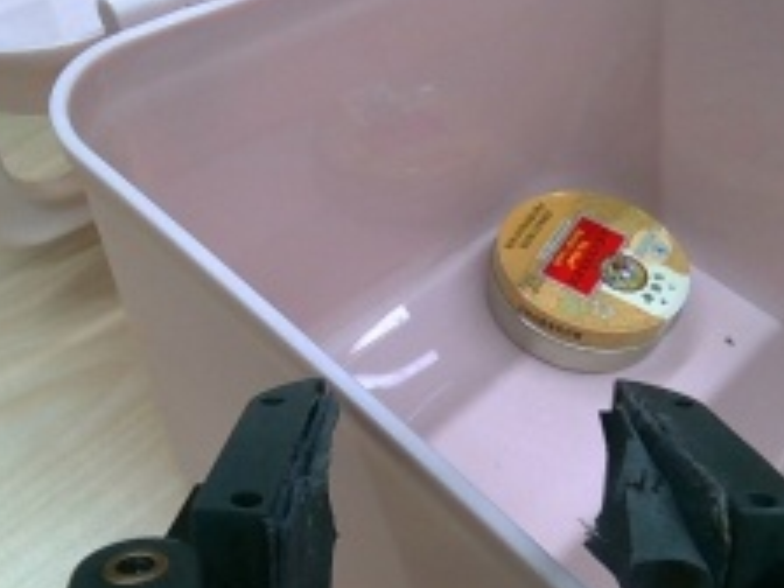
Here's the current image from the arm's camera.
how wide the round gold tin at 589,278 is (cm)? 6.9 centimeters
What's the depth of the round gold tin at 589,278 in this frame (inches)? 10.3 inches
